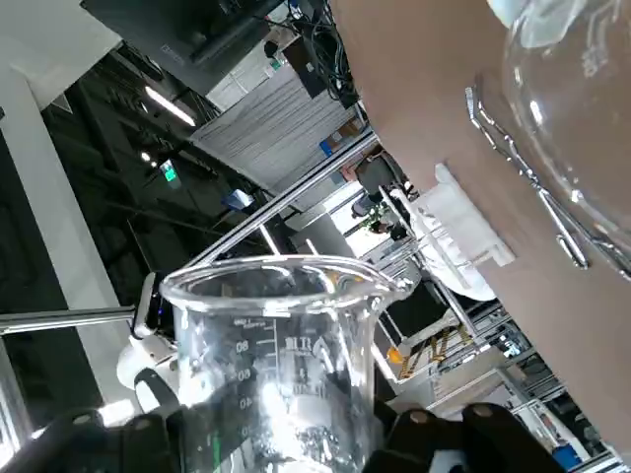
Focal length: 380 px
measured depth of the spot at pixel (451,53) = 385 mm
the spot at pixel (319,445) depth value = 120 mm
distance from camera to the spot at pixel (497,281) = 953 mm
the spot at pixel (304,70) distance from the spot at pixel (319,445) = 1201 mm
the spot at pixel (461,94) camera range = 424 mm
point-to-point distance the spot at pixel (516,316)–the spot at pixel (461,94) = 790 mm
